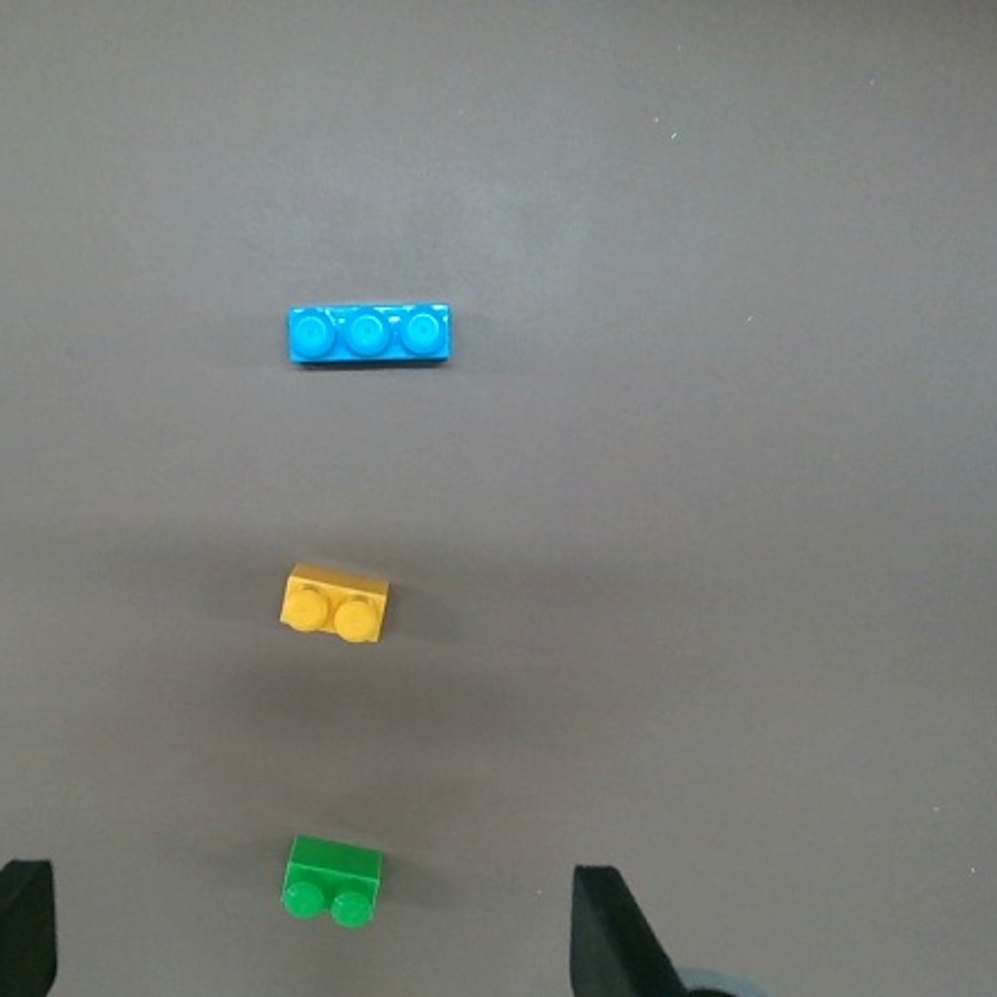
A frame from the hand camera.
**Question:** Which is safer from a crop that removes the bottom part of the photo, the green brick at (333, 876) or the blue three-stud brick at (324, 333)?
A. the green brick
B. the blue three-stud brick
**Answer:** B.

**Question:** To lose sight of the green brick at (333, 876) as quickly as possible by panning, which way should the camera go, right or left?
A. left
B. right
**Answer:** B.

**Question:** To move the yellow block at (328, 600) toward the middle of the image, do I slide it left or right?
A. right
B. left
**Answer:** A.

**Question:** Because of the blue three-stud brick at (324, 333), which side of the frame is the risky lane, left or right?
A. right
B. left
**Answer:** B.

